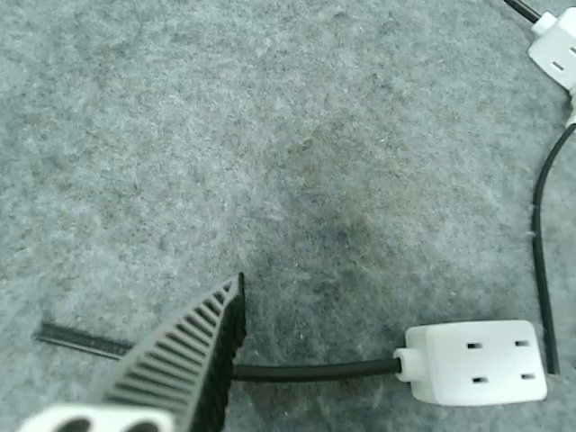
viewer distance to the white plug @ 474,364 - 5.9 inches
